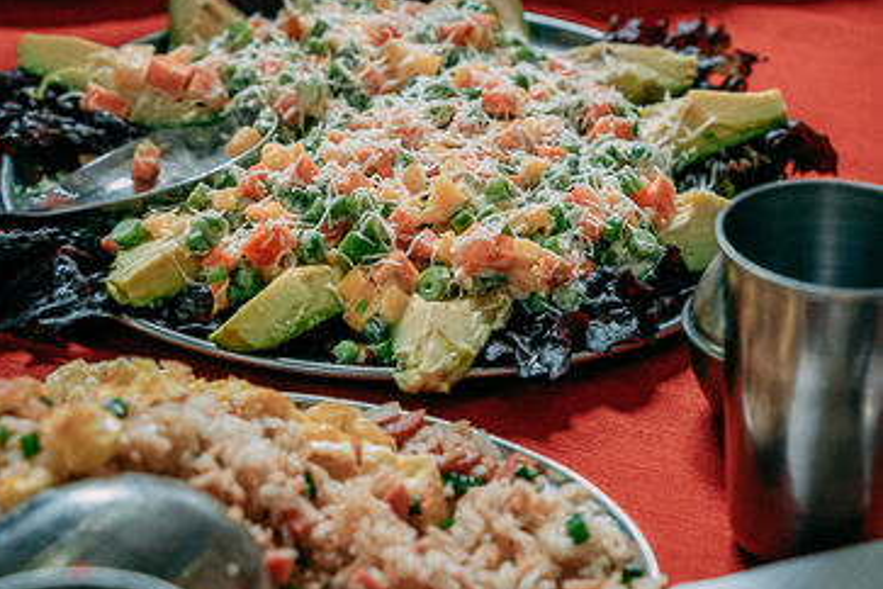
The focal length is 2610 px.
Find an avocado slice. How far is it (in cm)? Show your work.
Pixel: (709, 122)
Opposite edges: (643, 135), (786, 108)
Size in the image = sqrt((786 - 643)^2 + (135 - 108)^2) = 146 px
Actual size: about 6.4 cm
Depth = focal length * actual size / size in the image = 2610 * 6.4 / 146 = 114.4 cm
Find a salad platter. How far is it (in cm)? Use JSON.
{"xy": [375, 178], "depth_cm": 109.1}
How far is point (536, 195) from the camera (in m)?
1.083
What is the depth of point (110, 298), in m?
1.068
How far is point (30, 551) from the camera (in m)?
0.881
